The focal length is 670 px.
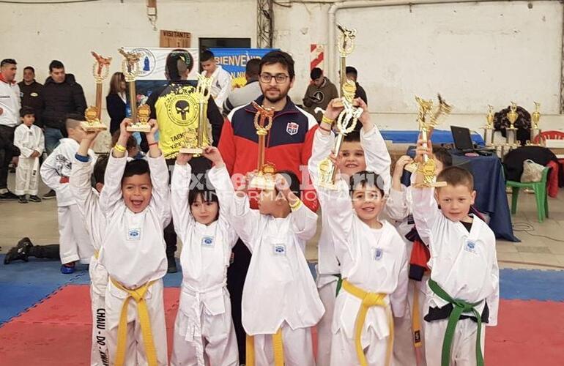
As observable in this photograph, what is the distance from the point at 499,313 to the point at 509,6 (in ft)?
26.1

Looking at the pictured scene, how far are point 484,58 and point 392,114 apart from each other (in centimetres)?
179

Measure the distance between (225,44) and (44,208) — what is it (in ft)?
15.9

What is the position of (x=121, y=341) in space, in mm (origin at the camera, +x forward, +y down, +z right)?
(3320, 781, -792)

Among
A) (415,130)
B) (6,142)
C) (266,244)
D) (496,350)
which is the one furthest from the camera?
(415,130)

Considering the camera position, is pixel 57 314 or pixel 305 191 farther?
pixel 57 314

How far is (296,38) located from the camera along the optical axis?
12023 mm

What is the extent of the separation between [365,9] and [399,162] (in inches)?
353

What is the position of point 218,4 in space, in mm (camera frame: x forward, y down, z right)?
(12125, -3222, -1140)

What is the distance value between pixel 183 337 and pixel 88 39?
33.5ft

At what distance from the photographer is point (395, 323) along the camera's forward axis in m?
3.48

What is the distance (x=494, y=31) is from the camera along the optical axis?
11.4 metres

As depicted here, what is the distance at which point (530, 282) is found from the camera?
5523mm

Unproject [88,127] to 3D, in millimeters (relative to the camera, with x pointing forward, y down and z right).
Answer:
(3182, -261, -915)

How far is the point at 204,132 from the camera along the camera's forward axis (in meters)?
3.18

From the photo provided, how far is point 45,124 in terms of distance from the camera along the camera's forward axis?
9680mm

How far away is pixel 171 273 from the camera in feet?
18.8

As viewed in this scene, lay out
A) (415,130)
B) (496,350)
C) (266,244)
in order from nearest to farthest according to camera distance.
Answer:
(266,244)
(496,350)
(415,130)

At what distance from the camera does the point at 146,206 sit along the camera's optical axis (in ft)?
11.1

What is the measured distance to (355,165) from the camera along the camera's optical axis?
139 inches

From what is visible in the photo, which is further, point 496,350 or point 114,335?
point 496,350

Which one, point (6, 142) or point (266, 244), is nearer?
point (266, 244)

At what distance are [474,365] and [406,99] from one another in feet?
29.8
